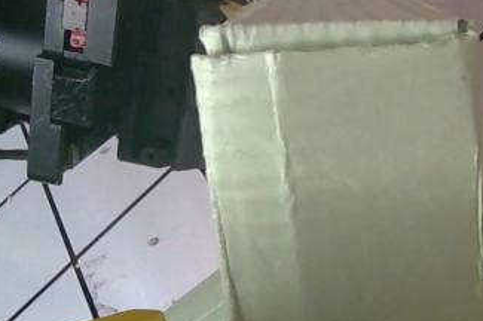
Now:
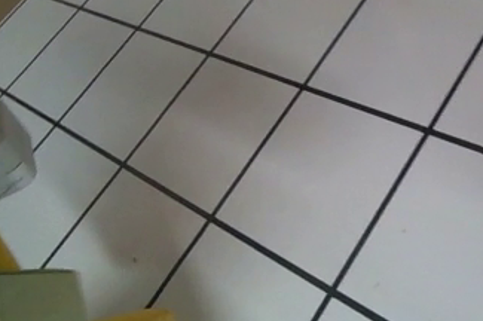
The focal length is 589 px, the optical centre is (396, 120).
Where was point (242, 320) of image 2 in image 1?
hidden
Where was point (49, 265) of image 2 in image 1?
hidden
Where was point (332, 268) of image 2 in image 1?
out of view
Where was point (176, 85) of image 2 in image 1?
out of view
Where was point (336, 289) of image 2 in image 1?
out of view
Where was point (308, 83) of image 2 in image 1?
out of view
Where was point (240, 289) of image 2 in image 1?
hidden
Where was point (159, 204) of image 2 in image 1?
hidden
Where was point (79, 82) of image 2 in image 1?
out of view
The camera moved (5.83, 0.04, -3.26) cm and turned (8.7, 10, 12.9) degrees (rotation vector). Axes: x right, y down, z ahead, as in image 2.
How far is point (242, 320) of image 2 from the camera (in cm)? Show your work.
In image 1: hidden, so can't triangulate
Estimated depth ≈ 30.6 cm
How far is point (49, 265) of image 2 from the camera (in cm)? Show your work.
In image 1: hidden, so can't triangulate
Estimated depth ≈ 37.9 cm
